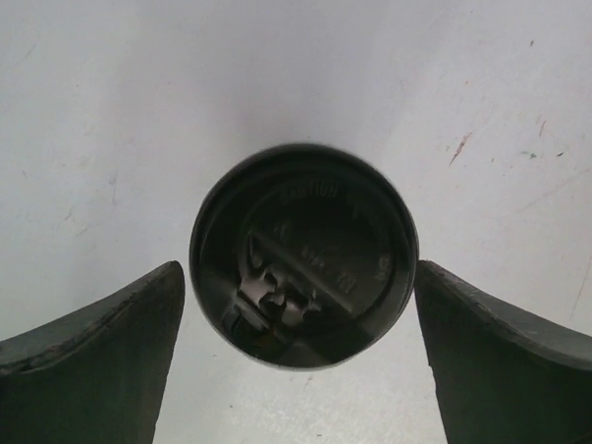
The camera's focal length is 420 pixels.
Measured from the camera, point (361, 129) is 0.267 metres away.
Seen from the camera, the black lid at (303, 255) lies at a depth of 0.156 metres.
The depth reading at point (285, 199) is 0.154 metres.
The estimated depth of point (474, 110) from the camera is 0.267 metres.
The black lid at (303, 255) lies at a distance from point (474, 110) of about 0.178 metres.
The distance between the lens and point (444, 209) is 0.276 metres.
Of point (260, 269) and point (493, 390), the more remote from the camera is point (260, 269).
